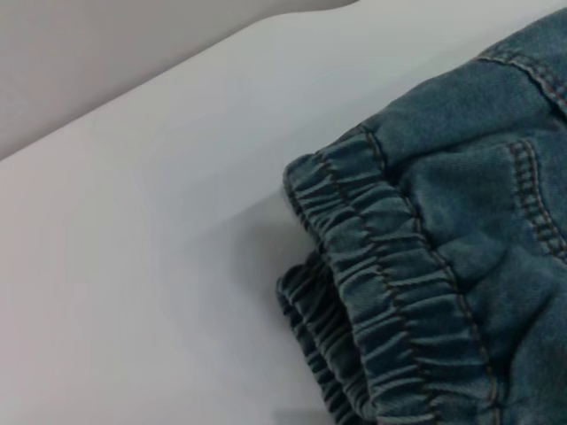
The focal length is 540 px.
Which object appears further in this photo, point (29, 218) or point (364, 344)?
point (29, 218)

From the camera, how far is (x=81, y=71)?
1.004 ft

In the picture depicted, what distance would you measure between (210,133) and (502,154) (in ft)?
0.505

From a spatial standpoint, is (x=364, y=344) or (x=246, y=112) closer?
(x=364, y=344)

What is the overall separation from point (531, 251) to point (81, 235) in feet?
0.723

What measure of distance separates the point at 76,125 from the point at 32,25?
6.7 cm

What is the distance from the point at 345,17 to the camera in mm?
321

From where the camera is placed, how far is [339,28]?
1.045ft

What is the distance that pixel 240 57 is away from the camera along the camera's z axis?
0.323 metres

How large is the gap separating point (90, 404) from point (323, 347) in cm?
11.3

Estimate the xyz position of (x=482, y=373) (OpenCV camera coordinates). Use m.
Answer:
(0.077, 0.060, 0.206)

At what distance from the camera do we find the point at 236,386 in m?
0.245

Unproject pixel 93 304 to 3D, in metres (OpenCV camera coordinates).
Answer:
(-0.093, 0.045, 0.274)

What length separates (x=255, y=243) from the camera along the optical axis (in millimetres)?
271

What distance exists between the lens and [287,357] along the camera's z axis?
0.246 m

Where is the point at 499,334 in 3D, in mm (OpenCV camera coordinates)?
(86, 46, 212)

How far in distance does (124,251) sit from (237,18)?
0.506 feet

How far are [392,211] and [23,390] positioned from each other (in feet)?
0.638

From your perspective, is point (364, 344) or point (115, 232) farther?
point (115, 232)

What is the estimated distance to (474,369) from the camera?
0.676 feet

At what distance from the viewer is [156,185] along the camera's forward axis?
0.973 feet
